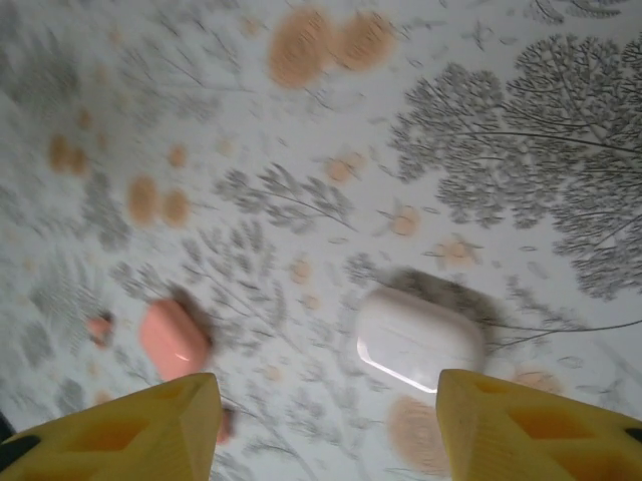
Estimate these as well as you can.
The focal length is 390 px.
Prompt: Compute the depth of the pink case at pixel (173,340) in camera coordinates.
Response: Approx. 25.9 cm

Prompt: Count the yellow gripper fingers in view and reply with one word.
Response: Two

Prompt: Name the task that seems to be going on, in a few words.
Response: Picking up small objects

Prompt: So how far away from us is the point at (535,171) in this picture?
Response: Approx. 16.5 cm

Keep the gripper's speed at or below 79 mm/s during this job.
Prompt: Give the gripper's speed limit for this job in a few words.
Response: 79 mm/s

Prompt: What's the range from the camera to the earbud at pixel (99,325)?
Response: Approx. 32.7 cm

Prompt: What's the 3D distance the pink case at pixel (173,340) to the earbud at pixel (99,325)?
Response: Approx. 11.1 cm

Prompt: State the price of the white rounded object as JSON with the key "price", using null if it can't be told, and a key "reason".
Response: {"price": null, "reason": "The photo does not show what it cost."}

